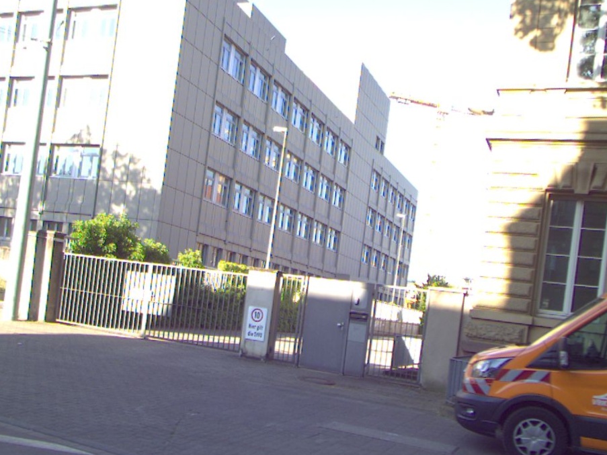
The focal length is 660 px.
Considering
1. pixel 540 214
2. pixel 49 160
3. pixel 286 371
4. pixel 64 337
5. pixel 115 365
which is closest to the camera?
pixel 115 365

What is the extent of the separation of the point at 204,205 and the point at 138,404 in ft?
131

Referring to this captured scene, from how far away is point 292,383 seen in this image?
1216 centimetres

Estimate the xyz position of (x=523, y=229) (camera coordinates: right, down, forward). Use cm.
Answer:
(423, 7, 1312)

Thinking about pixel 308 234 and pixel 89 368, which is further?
pixel 308 234

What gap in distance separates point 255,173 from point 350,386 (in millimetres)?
43292

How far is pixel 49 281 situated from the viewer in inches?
697

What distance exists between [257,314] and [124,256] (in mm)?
6651

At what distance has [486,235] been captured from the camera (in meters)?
13.5

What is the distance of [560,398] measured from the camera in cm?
751

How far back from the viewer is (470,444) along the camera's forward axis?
8.45m

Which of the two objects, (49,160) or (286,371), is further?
(49,160)

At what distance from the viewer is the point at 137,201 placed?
4334 centimetres

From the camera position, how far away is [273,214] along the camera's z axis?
5945cm

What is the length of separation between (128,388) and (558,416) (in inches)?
233

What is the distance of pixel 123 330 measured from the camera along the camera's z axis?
63.9ft

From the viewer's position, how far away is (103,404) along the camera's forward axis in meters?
8.10

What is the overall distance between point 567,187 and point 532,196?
0.62 metres

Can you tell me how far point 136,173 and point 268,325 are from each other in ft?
101

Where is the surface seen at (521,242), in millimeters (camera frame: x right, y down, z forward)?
(4210, 318, 13097)

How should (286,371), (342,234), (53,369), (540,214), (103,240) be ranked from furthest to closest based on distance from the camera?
(342,234)
(103,240)
(286,371)
(540,214)
(53,369)

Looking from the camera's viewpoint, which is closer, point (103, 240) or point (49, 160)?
point (103, 240)

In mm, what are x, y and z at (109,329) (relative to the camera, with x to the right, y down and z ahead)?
(-5144, 2594, 17167)
